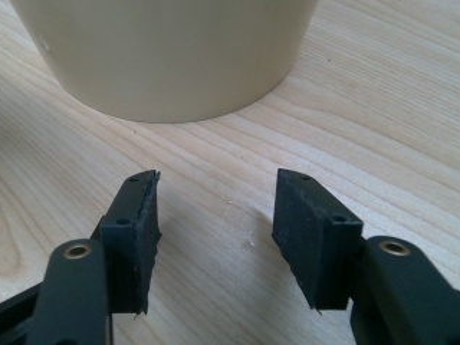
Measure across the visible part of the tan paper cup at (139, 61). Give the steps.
Real size ≈ 10.6 cm
Edge pixels: (46, 61), (292, 61)
Apparent size = 292 - 46 = 246 px
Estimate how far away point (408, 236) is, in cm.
11.0
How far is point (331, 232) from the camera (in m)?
0.066
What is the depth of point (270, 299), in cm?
9.9
